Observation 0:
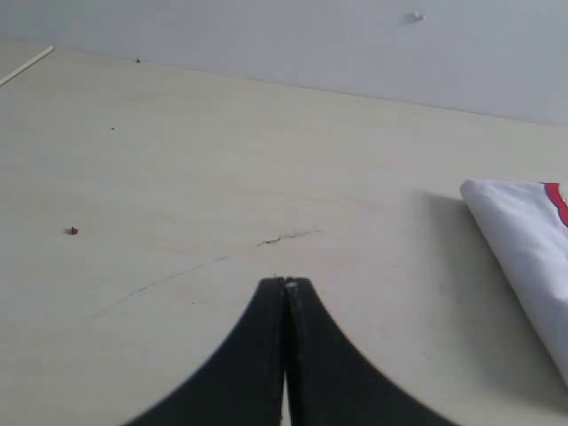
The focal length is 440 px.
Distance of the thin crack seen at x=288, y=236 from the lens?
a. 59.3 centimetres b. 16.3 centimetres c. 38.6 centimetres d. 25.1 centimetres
c
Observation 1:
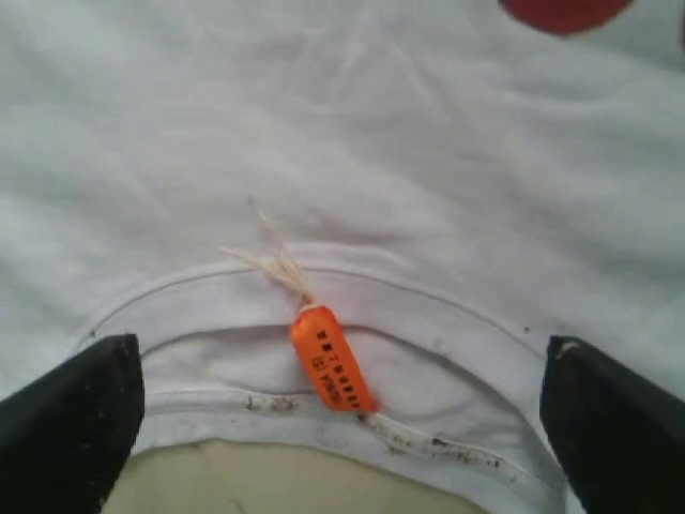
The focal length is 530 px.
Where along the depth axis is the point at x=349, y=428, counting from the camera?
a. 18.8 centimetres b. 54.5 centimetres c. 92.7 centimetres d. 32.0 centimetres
a
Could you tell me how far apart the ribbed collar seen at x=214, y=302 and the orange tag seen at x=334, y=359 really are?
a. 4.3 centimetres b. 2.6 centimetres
a
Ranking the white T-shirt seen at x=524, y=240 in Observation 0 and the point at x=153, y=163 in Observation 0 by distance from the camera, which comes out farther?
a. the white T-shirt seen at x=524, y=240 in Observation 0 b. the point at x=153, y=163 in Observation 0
b
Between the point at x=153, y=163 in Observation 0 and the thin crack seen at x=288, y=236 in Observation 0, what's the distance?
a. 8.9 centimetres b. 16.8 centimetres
b
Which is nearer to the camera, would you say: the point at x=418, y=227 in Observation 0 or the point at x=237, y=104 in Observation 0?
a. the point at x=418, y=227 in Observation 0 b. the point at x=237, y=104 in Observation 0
a
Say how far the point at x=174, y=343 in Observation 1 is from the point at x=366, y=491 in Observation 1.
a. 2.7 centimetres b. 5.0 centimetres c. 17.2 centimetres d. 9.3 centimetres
d
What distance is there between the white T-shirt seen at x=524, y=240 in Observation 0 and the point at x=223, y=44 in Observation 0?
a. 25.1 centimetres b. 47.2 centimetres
b
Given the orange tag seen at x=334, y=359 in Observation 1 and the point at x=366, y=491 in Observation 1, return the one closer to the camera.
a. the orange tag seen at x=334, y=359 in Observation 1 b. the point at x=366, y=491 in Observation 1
a
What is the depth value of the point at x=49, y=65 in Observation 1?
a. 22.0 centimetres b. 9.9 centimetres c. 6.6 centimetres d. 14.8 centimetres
d
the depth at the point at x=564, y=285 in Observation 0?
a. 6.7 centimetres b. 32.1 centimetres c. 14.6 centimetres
b
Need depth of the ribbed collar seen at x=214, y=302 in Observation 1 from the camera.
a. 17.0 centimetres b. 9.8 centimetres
a
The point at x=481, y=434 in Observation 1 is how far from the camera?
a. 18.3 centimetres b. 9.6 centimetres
a
